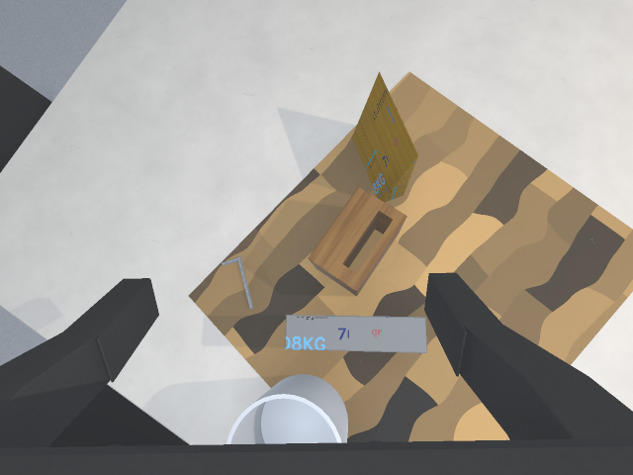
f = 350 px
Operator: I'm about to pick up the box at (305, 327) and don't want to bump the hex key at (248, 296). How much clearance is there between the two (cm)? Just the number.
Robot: 5.1
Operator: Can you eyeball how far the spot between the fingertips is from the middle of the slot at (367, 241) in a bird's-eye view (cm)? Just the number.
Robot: 6.4
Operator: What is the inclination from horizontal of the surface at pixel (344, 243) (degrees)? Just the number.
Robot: 0
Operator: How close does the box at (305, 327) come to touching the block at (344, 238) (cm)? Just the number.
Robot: 1.9
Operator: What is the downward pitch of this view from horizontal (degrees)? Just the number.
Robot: 76
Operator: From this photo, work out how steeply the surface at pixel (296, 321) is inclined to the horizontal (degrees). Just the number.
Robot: 1
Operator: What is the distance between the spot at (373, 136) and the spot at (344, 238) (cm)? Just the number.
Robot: 11.4
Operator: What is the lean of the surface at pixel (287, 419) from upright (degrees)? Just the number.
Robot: 90
